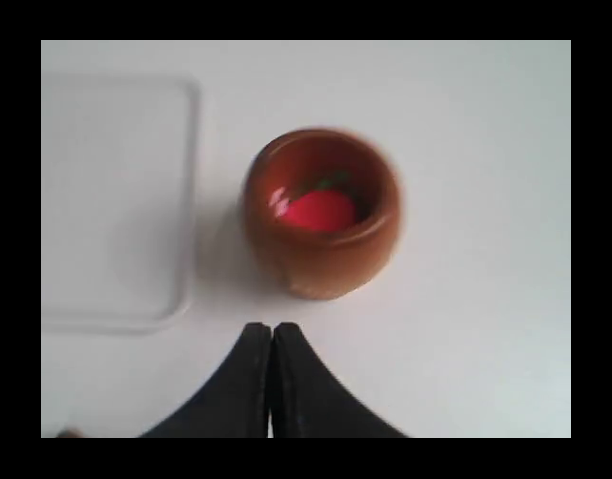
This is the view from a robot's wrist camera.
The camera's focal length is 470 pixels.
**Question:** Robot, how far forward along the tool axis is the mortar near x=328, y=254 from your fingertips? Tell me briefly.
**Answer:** 0.144 metres from the fingertips.

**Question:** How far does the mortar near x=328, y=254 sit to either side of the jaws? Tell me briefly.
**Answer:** Roughly 0.036 metres right for the mortar near x=328, y=254.

